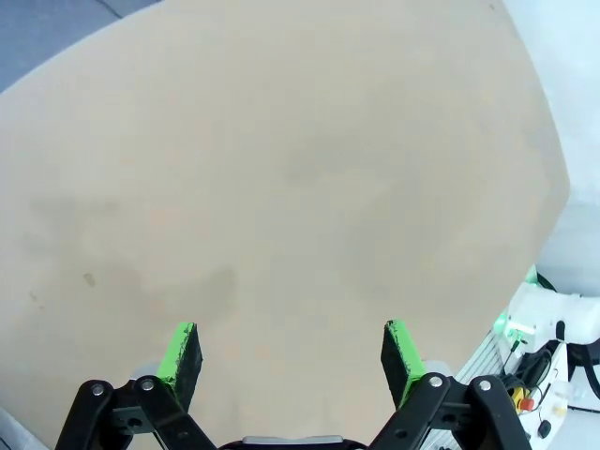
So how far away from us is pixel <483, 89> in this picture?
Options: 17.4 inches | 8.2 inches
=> 17.4 inches
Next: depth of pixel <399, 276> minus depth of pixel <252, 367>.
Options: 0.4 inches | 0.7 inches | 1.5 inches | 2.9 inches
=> 2.9 inches
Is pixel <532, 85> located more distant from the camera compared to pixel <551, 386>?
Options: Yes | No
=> No
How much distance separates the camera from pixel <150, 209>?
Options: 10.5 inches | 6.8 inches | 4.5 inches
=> 10.5 inches
